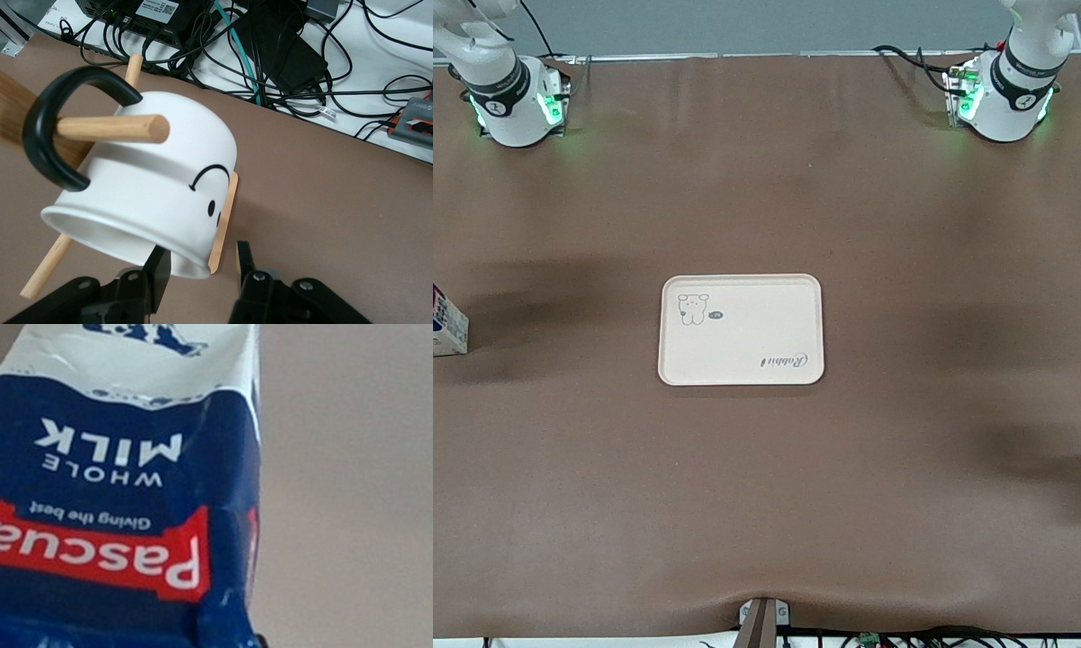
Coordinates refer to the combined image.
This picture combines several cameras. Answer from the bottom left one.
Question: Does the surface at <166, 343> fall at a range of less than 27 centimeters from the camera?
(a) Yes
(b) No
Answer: a

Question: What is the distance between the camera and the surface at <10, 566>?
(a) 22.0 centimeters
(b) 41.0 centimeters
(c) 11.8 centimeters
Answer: c

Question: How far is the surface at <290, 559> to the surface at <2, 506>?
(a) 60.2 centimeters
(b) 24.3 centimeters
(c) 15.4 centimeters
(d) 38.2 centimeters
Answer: b

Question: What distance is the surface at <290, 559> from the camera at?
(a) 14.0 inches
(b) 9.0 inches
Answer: a

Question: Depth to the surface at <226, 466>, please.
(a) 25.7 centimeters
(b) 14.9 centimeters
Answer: b

